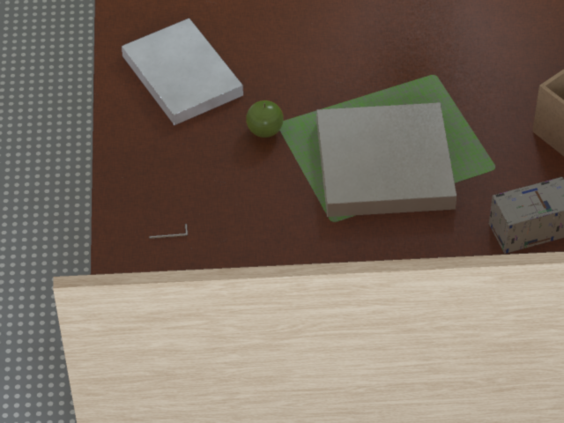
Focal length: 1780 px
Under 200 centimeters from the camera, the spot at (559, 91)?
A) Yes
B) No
B
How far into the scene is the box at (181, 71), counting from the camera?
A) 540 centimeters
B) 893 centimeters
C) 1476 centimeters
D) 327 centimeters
D
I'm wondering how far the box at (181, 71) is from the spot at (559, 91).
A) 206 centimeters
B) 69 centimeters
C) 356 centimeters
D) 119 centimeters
B
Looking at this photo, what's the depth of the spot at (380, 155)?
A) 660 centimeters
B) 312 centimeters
B
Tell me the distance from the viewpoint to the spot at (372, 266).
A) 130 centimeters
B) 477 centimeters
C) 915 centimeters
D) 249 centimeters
D
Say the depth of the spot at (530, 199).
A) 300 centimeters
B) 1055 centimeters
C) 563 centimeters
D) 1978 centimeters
A
